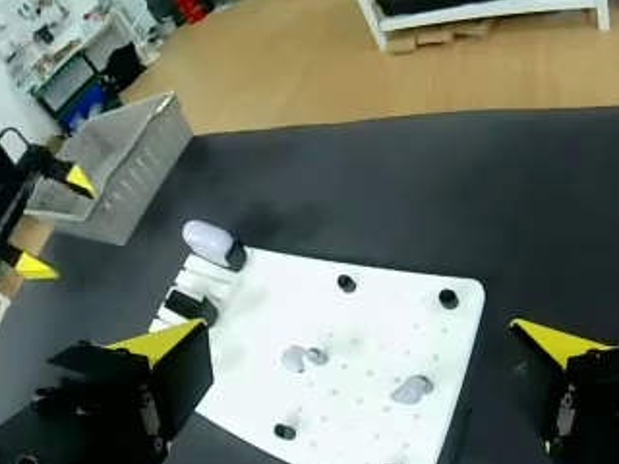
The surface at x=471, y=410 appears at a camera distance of 22 centimeters.
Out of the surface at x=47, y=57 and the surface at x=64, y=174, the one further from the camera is the surface at x=47, y=57.
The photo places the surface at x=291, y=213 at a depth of 40 centimeters.
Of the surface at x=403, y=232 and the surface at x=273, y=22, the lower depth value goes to the surface at x=403, y=232.
